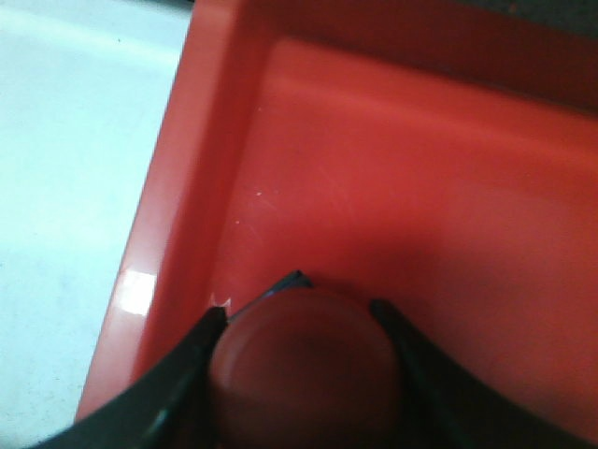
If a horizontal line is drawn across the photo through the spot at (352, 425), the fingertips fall above it.
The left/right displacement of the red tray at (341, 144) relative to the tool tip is 13mm to the right.
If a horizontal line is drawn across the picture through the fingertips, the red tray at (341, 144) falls above it.
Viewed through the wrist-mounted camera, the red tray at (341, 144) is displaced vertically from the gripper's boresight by 35mm up.
